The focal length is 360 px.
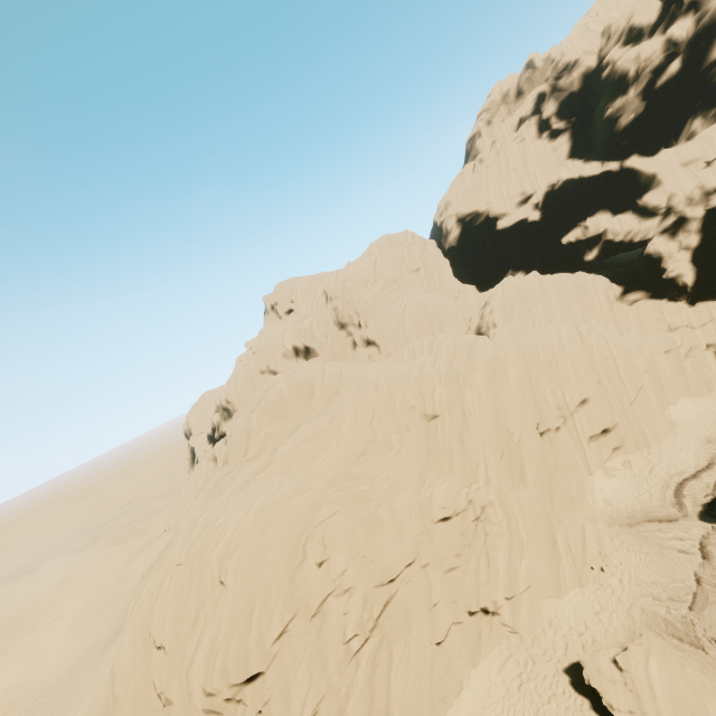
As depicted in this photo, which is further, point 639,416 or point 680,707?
point 639,416

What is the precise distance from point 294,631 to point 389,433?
12865 millimetres

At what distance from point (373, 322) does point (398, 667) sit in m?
29.6

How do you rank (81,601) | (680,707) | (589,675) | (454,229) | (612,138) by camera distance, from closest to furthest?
(680,707), (589,675), (81,601), (612,138), (454,229)

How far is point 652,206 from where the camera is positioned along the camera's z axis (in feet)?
115

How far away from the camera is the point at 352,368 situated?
99.8 ft

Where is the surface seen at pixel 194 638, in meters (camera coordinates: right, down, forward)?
(-6.92, 11.83, 15.12)

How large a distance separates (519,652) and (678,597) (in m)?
7.67

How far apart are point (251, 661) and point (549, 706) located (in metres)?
12.3

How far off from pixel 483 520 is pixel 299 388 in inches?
621

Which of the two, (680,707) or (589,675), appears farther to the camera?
(589,675)

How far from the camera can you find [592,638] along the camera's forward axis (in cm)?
1639

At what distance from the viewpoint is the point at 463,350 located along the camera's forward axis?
2933cm

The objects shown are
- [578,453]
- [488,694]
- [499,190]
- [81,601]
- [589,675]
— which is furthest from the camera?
[499,190]

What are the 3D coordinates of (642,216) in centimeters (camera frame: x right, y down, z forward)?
(2861, -1422, 3597)

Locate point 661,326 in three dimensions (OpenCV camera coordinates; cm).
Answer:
(2887, -303, 3403)

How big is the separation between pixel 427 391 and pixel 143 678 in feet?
72.2

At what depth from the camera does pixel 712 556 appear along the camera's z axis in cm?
1752

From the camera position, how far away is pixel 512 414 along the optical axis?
2495 cm

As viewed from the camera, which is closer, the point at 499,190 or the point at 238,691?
the point at 238,691

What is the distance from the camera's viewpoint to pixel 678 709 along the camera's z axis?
12602 millimetres

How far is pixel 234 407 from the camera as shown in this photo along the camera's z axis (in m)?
44.3

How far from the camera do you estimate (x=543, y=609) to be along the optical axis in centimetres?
1833
